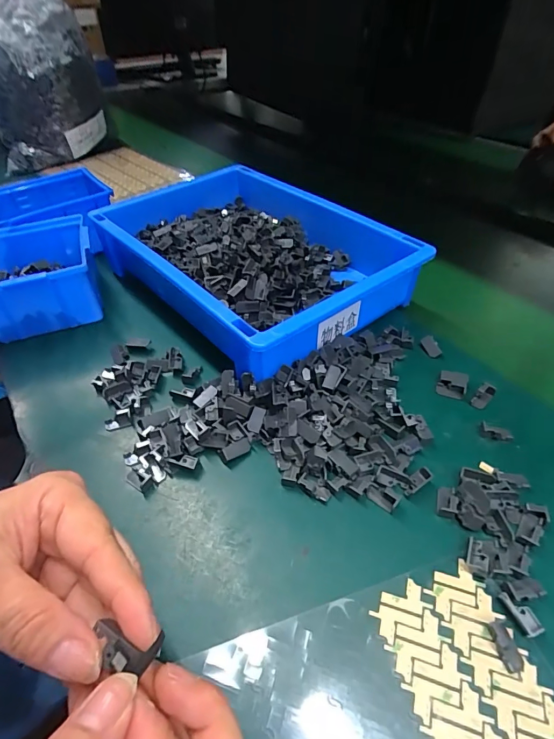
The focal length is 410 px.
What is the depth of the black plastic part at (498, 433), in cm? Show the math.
Opposite edges: (479, 427), (513, 439)
Real size: about 2.7 cm
Size in the image = sqrt((513 - 479)^2 + (439 - 427)^2) = 36 px
Depth = focal length * real size / size in the image = 410 * 2.7 / 36 = 30.8 cm
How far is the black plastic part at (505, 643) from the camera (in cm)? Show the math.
Opposite edges: (492, 621), (519, 673)
Real size: about 3.0 cm
Size in the image = sqrt((519 - 492)^2 + (673 - 621)^2) = 59 px
Depth = focal length * real size / size in the image = 410 * 3.0 / 59 = 20.8 cm
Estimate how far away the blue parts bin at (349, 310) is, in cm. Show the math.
Opposite edges: (95, 210), (365, 326)
Real size: about 31.5 cm
Size in the image = sqrt((365 - 95)^2 + (326 - 210)^2) = 294 px
Depth = focal length * real size / size in the image = 410 * 31.5 / 294 = 43.9 cm
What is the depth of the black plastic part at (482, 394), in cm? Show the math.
Opposite edges: (491, 384), (475, 408)
Real size: about 2.3 cm
Size in the image = sqrt((491 - 475)^2 + (408 - 384)^2) = 29 px
Depth = focal length * real size / size in the image = 410 * 2.3 / 29 = 32.5 cm
